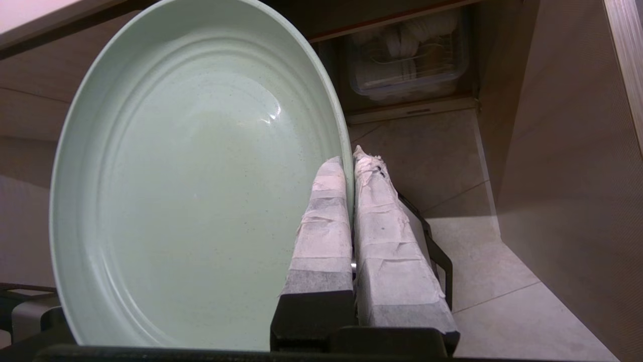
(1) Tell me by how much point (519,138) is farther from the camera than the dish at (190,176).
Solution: 12.4 inches
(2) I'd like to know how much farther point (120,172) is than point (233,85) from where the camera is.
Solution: 1.1 inches
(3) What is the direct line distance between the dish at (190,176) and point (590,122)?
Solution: 11.9 inches
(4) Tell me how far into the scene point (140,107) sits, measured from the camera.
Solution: 7.8 inches
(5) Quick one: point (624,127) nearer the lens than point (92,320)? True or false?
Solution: false
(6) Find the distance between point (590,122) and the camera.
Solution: 10.1 inches
